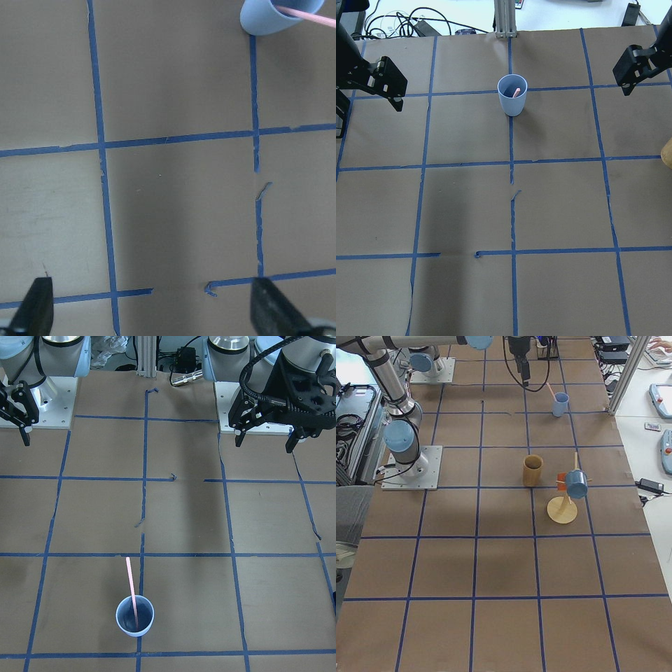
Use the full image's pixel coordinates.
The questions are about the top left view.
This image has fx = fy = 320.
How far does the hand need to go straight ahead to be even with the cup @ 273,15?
26.0cm

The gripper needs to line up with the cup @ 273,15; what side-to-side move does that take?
Right: 17.1cm

